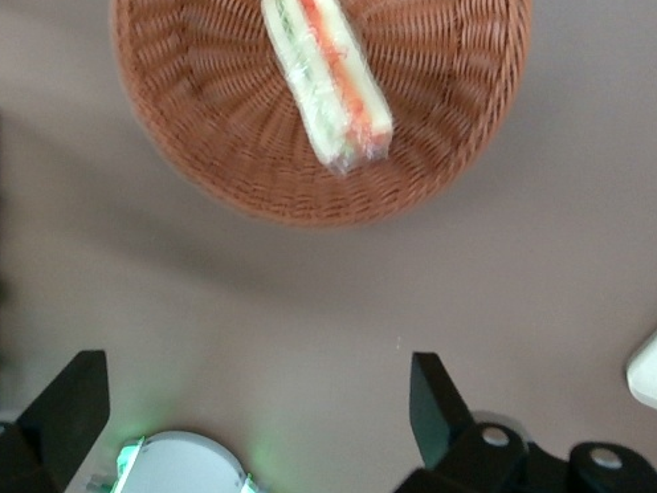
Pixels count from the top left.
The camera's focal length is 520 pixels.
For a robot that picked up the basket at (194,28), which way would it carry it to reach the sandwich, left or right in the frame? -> right
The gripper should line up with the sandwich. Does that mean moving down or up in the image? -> up
